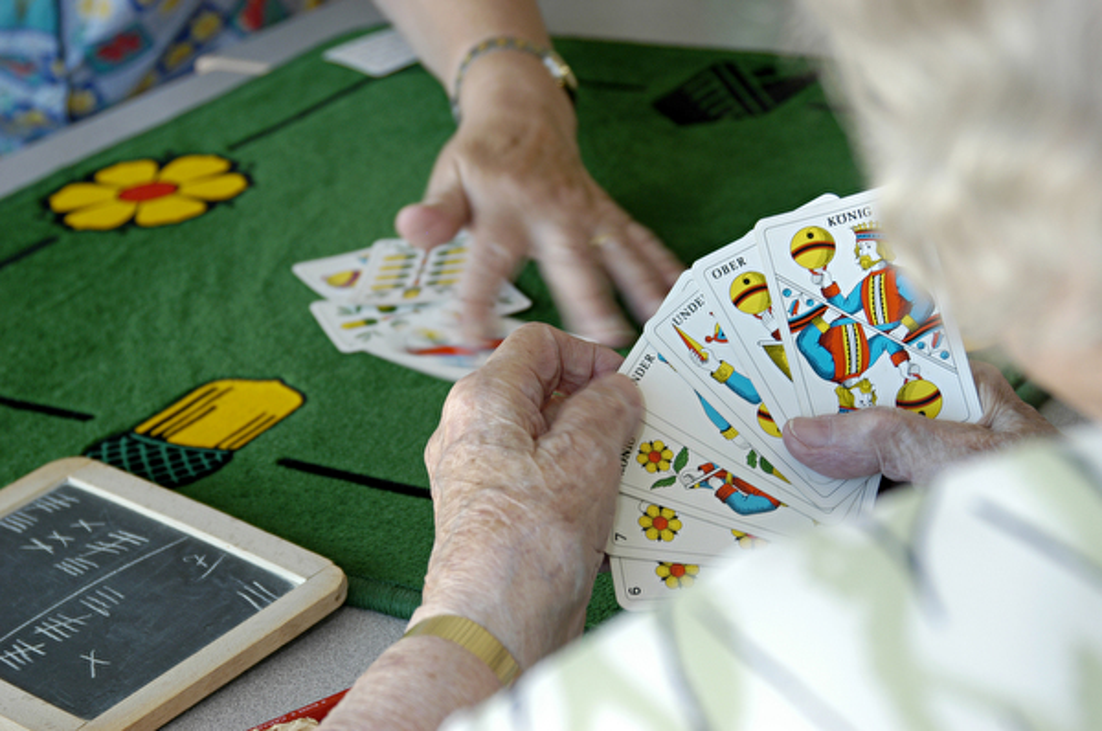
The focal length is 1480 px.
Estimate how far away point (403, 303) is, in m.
0.658
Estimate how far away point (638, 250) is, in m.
0.593
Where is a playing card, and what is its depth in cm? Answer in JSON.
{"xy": [730, 386], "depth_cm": 50.3}
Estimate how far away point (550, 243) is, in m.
0.585
